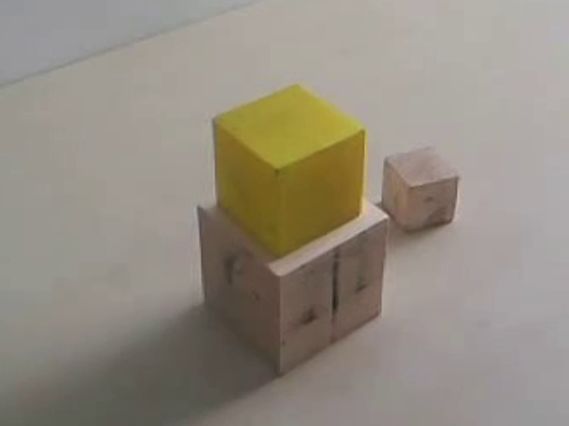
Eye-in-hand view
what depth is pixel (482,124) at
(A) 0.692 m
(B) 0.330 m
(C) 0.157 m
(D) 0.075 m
(A)
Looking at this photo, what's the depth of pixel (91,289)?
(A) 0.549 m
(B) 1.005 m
(A)
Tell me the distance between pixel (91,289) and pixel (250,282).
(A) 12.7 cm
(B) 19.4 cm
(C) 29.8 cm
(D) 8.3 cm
(A)
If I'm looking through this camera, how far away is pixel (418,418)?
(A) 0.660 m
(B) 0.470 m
(B)
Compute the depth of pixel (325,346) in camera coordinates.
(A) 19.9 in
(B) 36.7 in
(A)
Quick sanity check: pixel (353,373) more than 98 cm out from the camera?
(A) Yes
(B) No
(B)
